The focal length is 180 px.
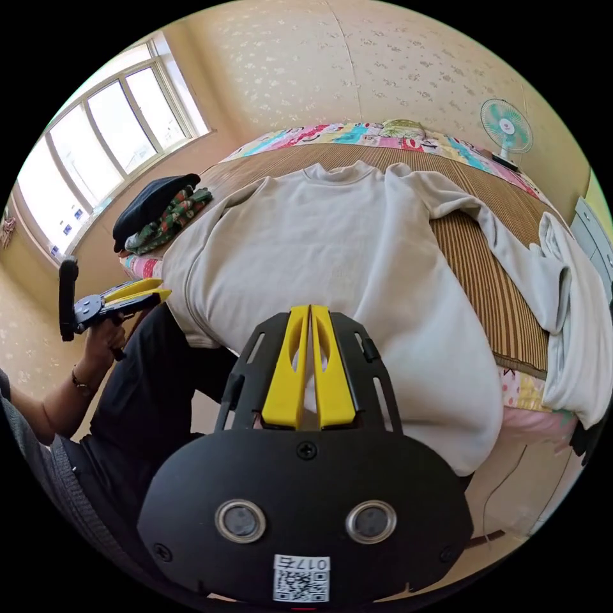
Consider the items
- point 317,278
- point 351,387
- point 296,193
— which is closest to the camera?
point 351,387

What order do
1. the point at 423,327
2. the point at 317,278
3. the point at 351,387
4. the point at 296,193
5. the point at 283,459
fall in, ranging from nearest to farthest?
the point at 283,459
the point at 351,387
the point at 423,327
the point at 317,278
the point at 296,193

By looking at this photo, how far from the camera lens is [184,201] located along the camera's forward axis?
17.77 inches

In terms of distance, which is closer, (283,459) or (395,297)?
(283,459)

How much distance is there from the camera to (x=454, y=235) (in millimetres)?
236

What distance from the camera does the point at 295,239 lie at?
0.918 ft

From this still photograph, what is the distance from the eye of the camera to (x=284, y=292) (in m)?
0.24

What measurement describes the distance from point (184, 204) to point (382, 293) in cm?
64.4

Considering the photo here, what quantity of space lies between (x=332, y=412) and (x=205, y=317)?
0.30 m

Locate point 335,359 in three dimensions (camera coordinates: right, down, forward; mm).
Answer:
(13, 22, 82)

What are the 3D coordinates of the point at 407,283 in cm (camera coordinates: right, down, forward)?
(11.4, -3.4, 18.3)

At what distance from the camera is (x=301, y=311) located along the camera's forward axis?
0.374 ft

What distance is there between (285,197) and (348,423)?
16.78 inches

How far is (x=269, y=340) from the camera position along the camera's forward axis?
0.297 feet

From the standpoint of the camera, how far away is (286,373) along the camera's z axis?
7.4 centimetres

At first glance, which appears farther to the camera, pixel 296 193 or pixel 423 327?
pixel 296 193

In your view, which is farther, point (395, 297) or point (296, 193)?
point (296, 193)

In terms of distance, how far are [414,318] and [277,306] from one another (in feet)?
0.55

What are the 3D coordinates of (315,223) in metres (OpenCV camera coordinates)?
(0.013, -0.156, 0.291)

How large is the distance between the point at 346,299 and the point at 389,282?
0.177 feet

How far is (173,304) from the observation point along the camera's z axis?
13.58 inches

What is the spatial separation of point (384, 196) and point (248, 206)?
11.76 inches

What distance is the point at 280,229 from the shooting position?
30.3 centimetres
